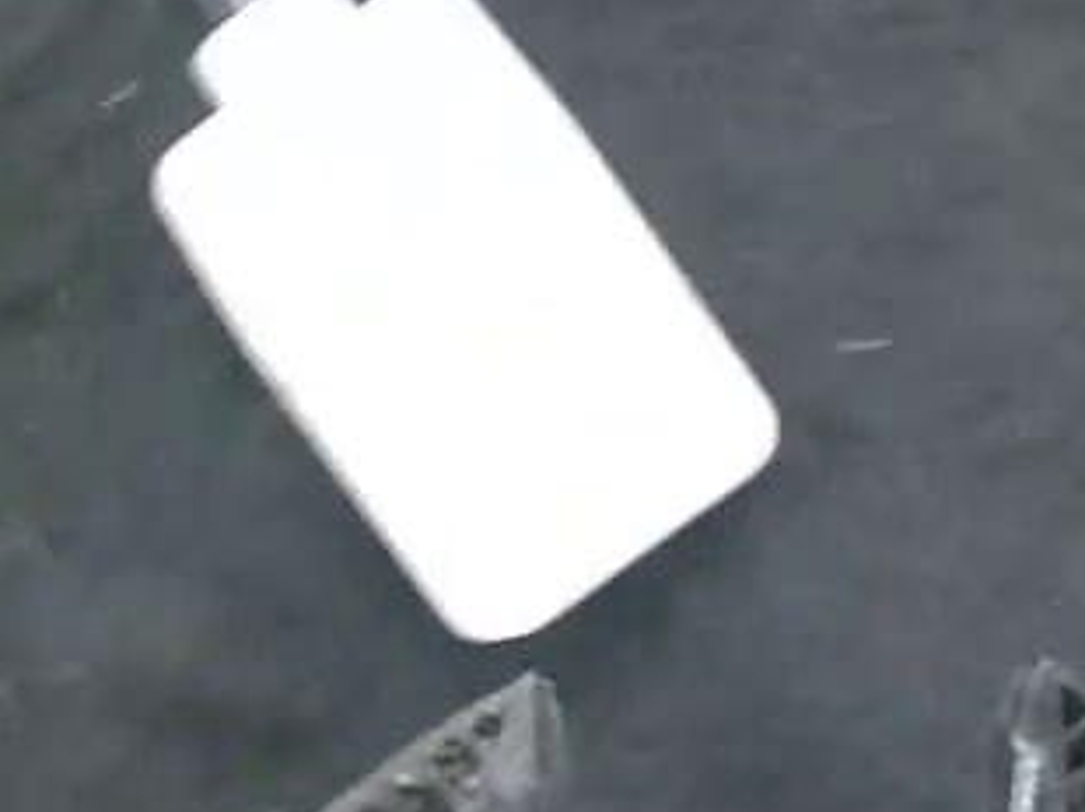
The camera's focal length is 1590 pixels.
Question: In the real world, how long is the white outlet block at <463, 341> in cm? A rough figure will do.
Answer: Somewhere around 6 cm.

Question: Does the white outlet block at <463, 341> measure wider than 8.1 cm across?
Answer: no

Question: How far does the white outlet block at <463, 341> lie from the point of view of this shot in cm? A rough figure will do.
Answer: It's roughly 13 cm from the lens.

